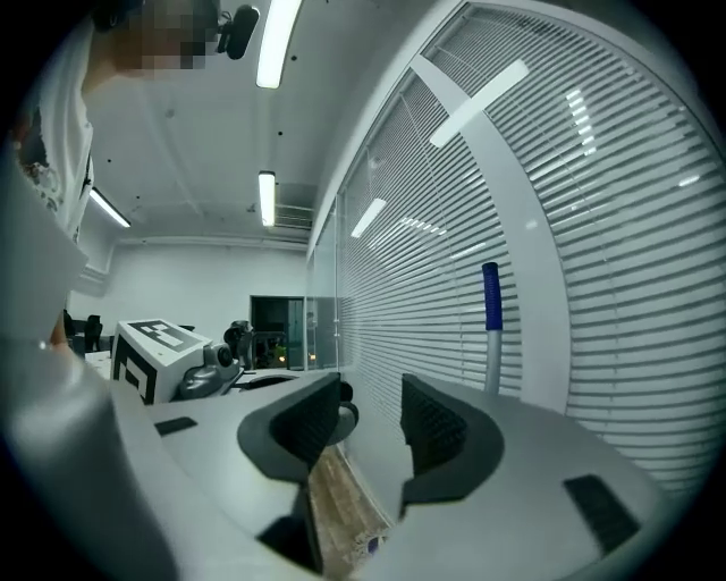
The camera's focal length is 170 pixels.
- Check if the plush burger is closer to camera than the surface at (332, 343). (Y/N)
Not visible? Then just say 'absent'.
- absent
- Say which is nearer to the lens: the surface at (349, 278) or the surface at (220, 246).
- the surface at (349, 278)
- Any pole in view? (Y/N)
- Y
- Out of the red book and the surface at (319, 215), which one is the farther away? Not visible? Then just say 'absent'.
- absent
